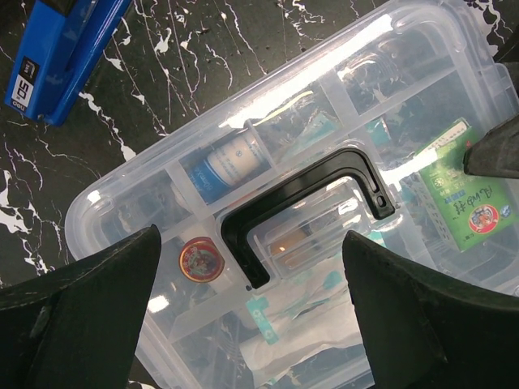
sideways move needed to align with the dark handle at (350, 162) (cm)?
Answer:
right by 4.6
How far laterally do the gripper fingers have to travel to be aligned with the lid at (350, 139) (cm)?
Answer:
right by 4.6
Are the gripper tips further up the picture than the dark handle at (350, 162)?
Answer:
no
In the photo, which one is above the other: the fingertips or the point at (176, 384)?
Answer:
the fingertips
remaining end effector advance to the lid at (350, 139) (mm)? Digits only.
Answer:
33
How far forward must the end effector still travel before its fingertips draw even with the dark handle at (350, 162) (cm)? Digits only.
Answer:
2.5
